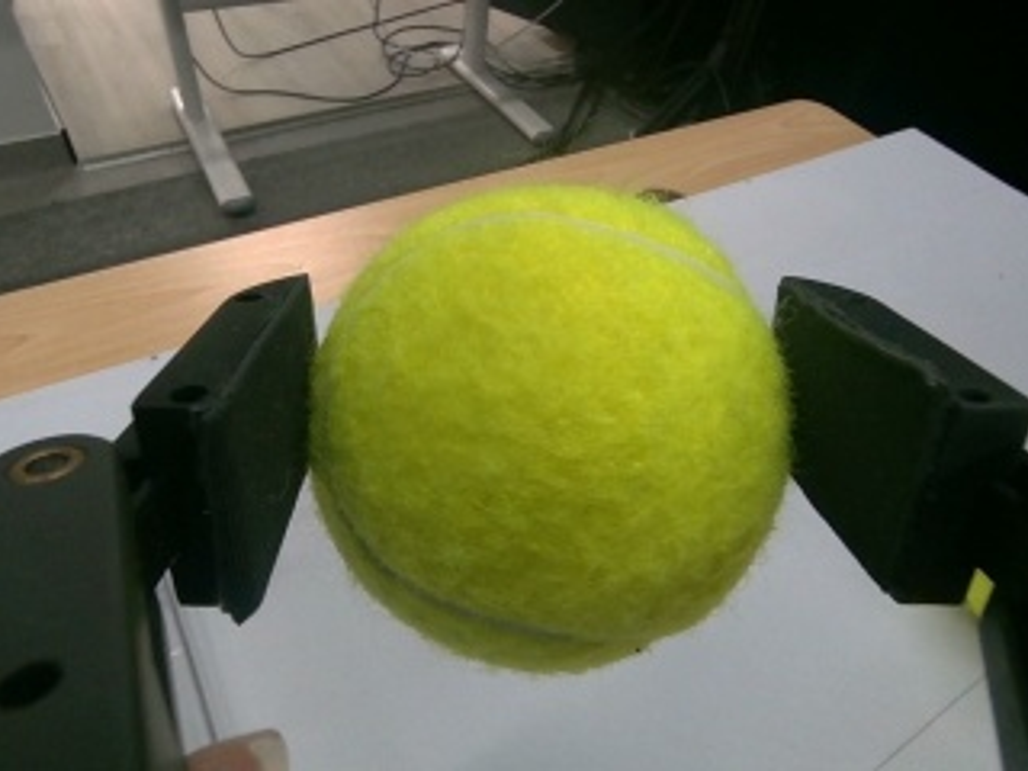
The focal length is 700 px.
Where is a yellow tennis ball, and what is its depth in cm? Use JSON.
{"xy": [547, 425], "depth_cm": 8.4}
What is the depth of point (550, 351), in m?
0.085
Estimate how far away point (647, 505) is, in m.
0.086
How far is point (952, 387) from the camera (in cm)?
7.7
